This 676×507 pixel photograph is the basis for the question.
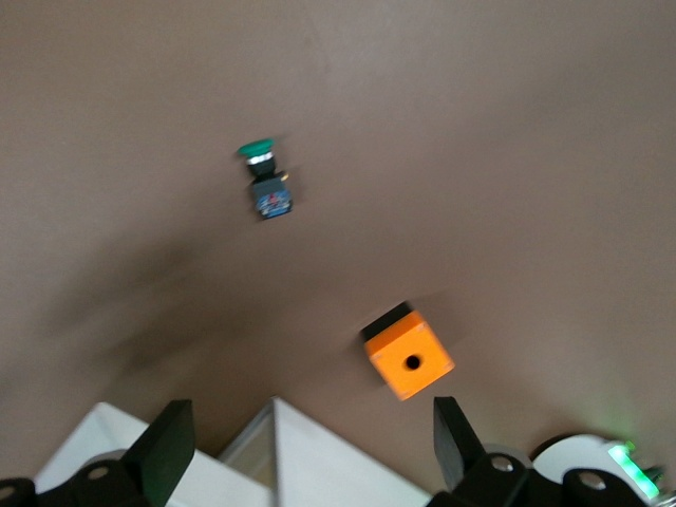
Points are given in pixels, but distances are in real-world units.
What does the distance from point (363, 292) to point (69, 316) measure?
0.341 metres

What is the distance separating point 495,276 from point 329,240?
225 mm

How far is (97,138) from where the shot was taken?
1.351 feet

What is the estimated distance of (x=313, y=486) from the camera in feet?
1.408

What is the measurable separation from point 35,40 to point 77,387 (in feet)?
1.232

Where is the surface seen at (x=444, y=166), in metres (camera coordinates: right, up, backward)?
(0.121, 0.103, -0.475)

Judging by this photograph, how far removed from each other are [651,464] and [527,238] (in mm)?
495

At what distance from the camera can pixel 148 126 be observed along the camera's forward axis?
41.6cm

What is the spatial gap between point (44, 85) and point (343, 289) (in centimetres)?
37.3

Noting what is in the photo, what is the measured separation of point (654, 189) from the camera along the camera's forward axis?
20.70 inches

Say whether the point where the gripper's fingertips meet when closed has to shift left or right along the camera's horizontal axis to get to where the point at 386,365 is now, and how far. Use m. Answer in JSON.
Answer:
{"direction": "right", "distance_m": 0.063}

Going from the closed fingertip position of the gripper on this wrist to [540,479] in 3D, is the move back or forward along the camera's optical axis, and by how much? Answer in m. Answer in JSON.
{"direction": "back", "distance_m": 0.057}

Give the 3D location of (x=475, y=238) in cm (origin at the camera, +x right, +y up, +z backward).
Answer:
(16.9, 2.1, -50.9)

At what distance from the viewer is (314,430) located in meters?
0.528

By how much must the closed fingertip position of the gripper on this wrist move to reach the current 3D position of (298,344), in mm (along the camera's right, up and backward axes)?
(-42, -53, -351)

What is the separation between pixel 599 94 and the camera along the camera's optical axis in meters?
0.477

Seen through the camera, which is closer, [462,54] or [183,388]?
[462,54]

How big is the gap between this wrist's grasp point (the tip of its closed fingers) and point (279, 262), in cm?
32.6

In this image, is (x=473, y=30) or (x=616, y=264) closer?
(x=473, y=30)

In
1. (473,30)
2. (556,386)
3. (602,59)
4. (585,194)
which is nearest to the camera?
(473,30)

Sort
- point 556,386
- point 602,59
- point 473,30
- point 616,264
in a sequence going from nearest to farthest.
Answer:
point 473,30, point 602,59, point 616,264, point 556,386

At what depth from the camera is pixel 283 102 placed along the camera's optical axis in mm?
428

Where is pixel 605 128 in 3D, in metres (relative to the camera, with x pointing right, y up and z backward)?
(0.322, 0.154, -0.491)

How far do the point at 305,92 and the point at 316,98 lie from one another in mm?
13

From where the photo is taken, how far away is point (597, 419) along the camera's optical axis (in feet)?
2.077

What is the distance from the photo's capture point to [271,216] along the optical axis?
0.437 metres

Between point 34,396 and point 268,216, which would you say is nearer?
point 268,216
